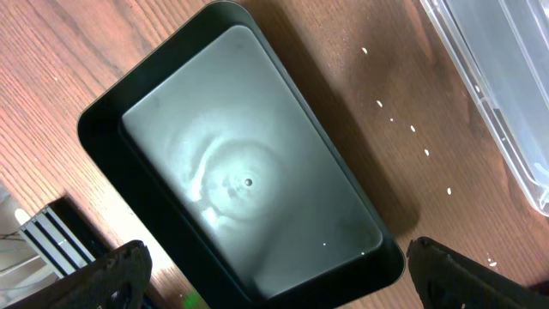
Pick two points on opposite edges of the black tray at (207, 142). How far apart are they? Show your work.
Physical size ≈ 18.6 cm
Edges: (155, 236), (322, 129)
Size in pixels = √((322 − 155)² + (236 − 129)²) = 198 px
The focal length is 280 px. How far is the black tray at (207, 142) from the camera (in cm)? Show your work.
Depth = focal length × physical size ÷ size in pixels = 280 × 18.6 ÷ 198 = 26.3 cm
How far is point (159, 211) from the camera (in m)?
0.277
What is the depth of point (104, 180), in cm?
30.1
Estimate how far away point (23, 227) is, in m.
0.310
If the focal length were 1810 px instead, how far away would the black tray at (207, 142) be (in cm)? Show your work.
Depth = focal length × physical size ÷ size in pixels = 1810 × 18.6 ÷ 198 = 170.0 cm
